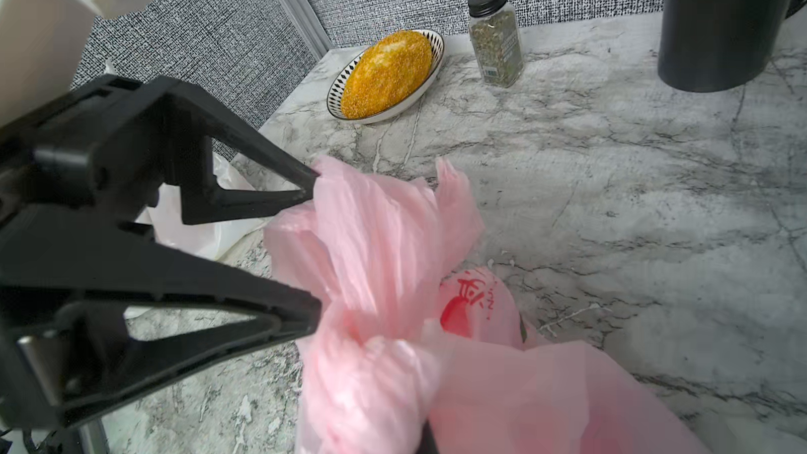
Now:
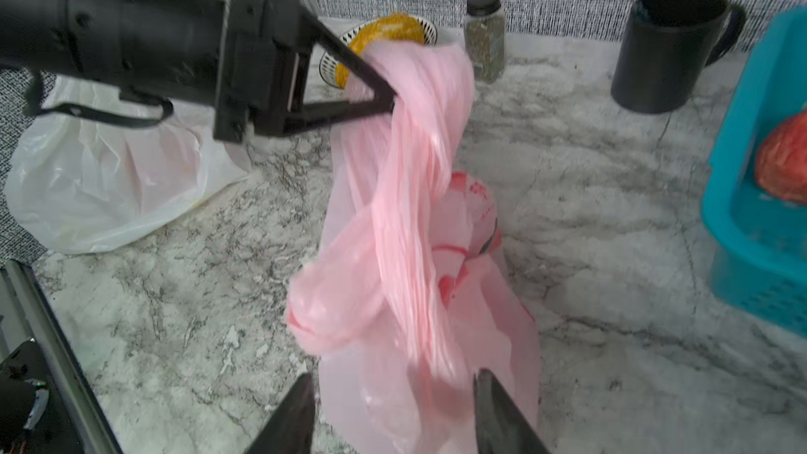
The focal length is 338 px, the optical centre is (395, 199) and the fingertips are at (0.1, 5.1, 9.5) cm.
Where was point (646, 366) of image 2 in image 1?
[767, 450]
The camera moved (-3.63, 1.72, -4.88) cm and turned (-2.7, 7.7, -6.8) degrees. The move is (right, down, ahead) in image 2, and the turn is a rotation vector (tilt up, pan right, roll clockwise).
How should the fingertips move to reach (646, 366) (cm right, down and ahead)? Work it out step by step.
Match in image 1: (767, 450)
Lens distortion: small
With the camera's turn undone = (767, 450) rotated by (2.7, -7.7, 6.8) degrees = (644, 433)
Shift in y = 433 - 366 = 67 px
Pixels from centre = 433 - 199 = 234 px
Depth = (focal length * move down - pixels from centre * move ahead) / shift = (338 * 1.72 - 234 * (-4.88)) / 67 = (581.36 - (-1141.92)) / 67 = 1723.28 / 67 = 25.7 cm
Right of the camera ~ 19.2 cm
Down from the camera ~ 11.9 cm
From the fingertips = (right, down, depth) - fingertips = (19.2, 11.9, 25.7) - (0.1, 5.1, 9.5) = (19.1, 6.8, 16.2) cm
Between the fingers? no
